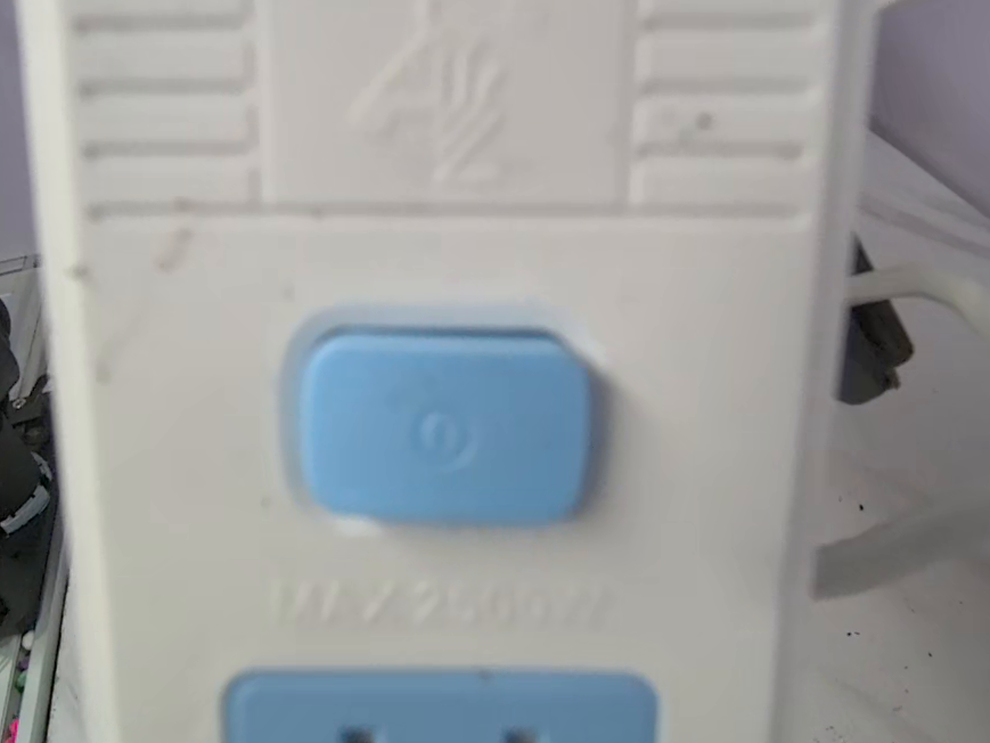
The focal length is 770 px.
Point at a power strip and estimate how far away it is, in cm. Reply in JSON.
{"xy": [446, 82], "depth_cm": 5.1}
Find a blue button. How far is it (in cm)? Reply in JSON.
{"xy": [446, 424], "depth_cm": 5.4}
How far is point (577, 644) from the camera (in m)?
0.06
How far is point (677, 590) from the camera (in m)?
0.06
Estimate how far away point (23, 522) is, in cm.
50.4
